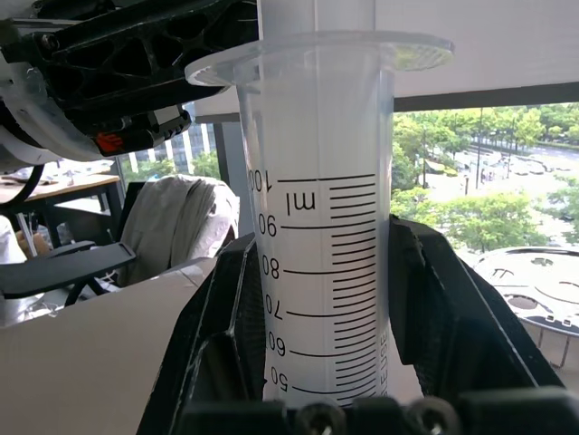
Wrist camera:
Input: What's the distance to the point at (x=133, y=22) from the camera position? Roughly is fine.
Output: 9 centimeters
Input: Estimate depth: the point at (x=384, y=159). Roughly is fine.
Output: 8 centimeters
Input: Find the distance between the point at (x=494, y=85) and the camera. Roughly is fine.
Output: 57 centimeters
Input: nearer the camera? the point at (x=127, y=91) or the point at (x=450, y=47)
Output: the point at (x=450, y=47)
